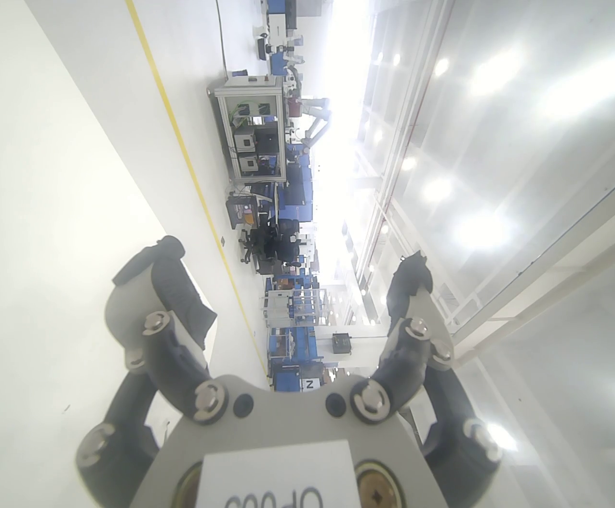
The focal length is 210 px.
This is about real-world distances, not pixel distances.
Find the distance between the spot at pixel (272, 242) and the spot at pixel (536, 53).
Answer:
Looks like 4.316 m.
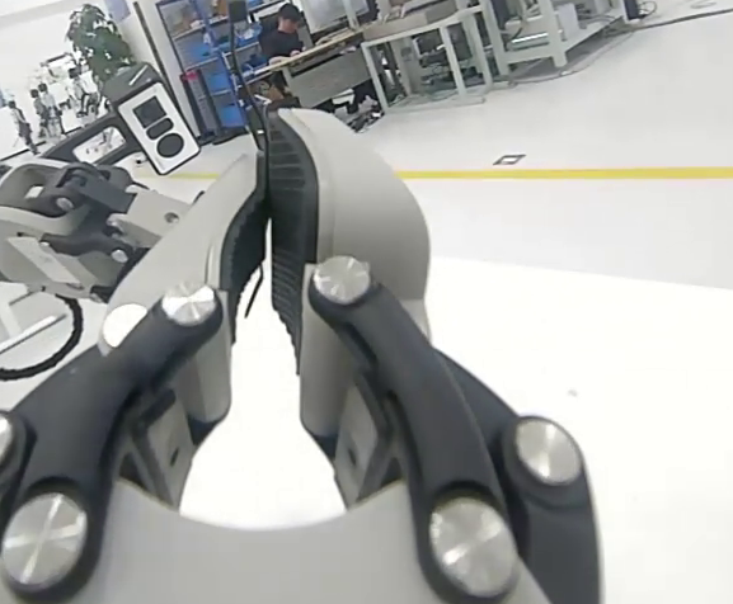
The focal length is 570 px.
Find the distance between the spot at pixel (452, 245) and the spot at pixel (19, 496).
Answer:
Looks like 2.406 m.
